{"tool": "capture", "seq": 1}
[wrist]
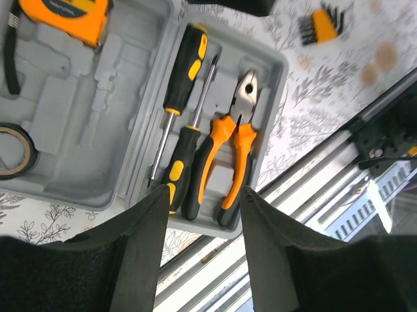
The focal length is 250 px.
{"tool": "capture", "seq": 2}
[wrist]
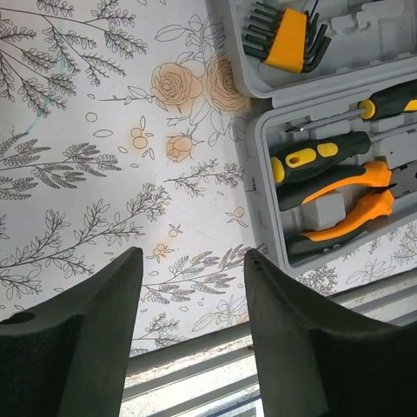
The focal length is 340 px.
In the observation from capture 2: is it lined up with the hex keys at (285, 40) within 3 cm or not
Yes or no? no
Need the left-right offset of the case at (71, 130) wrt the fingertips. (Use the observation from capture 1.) Close to 11.5 cm to the left.
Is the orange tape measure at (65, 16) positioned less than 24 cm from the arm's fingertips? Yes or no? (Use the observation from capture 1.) yes
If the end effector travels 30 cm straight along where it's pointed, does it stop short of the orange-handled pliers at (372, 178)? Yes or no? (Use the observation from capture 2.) no
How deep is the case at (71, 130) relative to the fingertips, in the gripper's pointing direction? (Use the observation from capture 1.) Approximately 7.8 cm.
